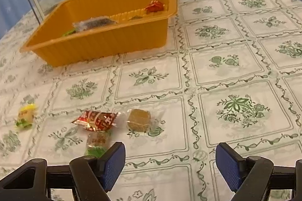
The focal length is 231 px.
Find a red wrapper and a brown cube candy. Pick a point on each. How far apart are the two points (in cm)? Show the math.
Red wrapper: at (96, 119), depth ≈ 23.4 cm
Brown cube candy: at (139, 119), depth ≈ 23.0 cm
Gap in the image plane ≈ 4.7 cm
Depth gap = 23.4 − 23.0 = 0.4 cm
Distance = √(gap in the image plane² + depth gap²) = √(4.7² + 0.4²) = 4.7 cm
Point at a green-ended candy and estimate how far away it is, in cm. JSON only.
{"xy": [97, 143], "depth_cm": 21.3}
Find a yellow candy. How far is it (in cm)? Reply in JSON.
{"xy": [25, 115], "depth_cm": 27.6}
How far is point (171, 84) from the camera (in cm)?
27.9
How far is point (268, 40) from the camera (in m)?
0.30
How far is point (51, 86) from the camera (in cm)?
33.5
